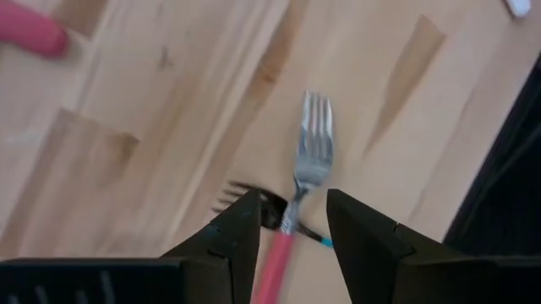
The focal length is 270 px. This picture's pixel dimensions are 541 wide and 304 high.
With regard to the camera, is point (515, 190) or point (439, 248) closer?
point (439, 248)

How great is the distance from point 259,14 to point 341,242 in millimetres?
143

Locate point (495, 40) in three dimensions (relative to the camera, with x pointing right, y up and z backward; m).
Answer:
(0.191, 0.098, -0.232)

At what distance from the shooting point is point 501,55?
0.237 metres

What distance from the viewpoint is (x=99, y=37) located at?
0.146 m

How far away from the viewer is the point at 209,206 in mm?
181

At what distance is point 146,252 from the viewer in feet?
0.573

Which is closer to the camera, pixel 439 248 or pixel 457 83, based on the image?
pixel 439 248

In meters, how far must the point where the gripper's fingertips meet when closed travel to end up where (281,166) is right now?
0.083

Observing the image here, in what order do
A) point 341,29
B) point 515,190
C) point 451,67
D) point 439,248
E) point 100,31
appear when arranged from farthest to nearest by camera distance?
point 515,190
point 451,67
point 341,29
point 100,31
point 439,248

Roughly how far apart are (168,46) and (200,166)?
0.242 feet

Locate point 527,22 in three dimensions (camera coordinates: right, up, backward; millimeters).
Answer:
(225, 116, -239)

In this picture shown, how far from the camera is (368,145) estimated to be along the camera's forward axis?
211 mm

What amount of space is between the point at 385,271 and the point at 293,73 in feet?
0.473

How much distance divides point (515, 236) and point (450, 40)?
225 mm

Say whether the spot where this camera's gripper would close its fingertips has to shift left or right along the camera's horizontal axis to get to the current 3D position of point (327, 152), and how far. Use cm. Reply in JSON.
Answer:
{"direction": "right", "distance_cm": 3.0}

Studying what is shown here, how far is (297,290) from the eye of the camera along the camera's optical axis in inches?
8.48

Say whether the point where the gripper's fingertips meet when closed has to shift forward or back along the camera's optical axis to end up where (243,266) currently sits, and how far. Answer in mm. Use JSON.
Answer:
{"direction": "back", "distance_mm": 39}

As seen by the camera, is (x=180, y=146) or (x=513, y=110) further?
(x=513, y=110)

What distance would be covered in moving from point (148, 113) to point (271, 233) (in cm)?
11.5

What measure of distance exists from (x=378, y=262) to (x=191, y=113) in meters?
0.136

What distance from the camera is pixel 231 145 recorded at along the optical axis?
17.9cm

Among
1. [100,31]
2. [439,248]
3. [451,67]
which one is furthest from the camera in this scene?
[451,67]

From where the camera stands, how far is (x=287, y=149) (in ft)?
0.627

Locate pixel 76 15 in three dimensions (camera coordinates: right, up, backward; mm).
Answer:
(-102, 72, -141)

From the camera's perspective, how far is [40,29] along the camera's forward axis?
134mm

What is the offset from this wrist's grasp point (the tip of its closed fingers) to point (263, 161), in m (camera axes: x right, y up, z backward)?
(-0.016, 0.014, -0.078)
